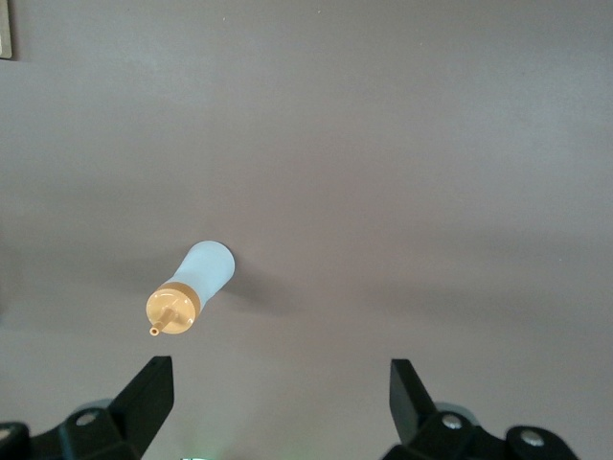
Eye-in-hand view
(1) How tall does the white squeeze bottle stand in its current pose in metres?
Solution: approximately 0.175 meters
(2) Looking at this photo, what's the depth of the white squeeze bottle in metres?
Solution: approximately 0.462 meters
